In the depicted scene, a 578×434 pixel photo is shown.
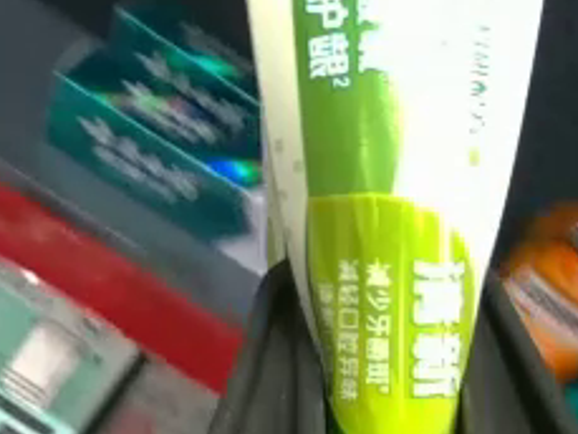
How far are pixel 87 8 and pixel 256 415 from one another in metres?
0.533

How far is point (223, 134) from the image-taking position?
1.522ft

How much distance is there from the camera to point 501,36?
0.075m

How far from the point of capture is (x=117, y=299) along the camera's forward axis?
0.446 m

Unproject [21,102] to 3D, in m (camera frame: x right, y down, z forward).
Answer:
(-0.154, -0.064, 0.486)

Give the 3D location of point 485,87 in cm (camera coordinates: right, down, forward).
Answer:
(1.7, -1.1, 7.5)

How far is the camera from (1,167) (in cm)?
45.0

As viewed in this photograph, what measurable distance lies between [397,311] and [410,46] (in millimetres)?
24

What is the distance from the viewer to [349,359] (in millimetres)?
81

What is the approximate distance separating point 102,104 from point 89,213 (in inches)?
2.30

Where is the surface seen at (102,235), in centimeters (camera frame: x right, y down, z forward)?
(-10.1, 1.2, 44.6)

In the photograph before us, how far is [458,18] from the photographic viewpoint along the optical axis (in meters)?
0.073

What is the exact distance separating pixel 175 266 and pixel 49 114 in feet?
0.350

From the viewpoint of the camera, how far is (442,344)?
7.7 centimetres

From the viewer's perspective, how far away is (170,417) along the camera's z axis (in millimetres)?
821

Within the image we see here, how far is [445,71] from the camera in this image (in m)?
0.073
